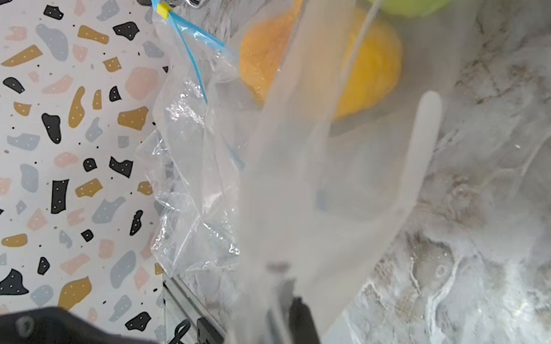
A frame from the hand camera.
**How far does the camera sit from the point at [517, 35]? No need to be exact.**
0.18 m or so.

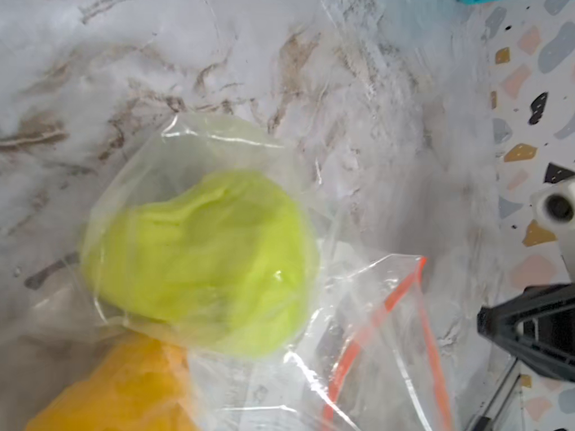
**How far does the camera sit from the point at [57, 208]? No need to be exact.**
0.13 m or so.

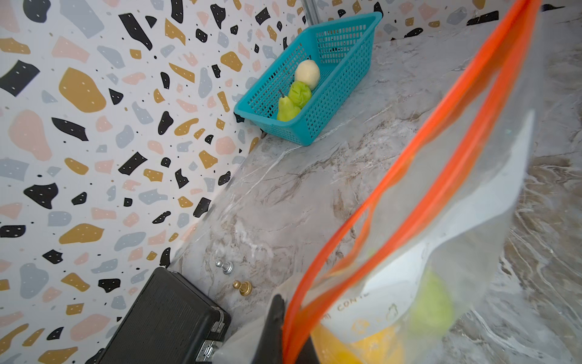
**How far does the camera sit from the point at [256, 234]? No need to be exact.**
0.44 m or so.

